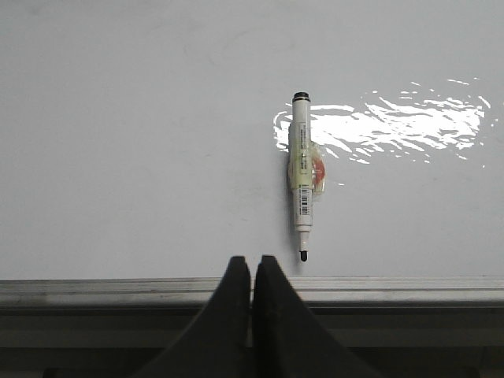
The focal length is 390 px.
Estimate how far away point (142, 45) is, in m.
0.374
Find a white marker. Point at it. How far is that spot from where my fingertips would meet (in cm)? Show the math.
Where the fingertips would meet: pixel (251, 283), depth ≈ 11.6 cm
White marker: pixel (302, 177), depth ≈ 30.0 cm
Ahead = object depth − fingertip depth = 30.0 − 11.6 = 18.4 cm
Right of the fingertips ≈ 3.9 cm
Down from the fingertips ≈ -3.0 cm
Distance = √(ahead² + right² + down²) = √(18.4² + 3.9² + (-3.0)²) = 19.0 cm
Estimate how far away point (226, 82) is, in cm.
36.1
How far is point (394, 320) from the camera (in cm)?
29.2
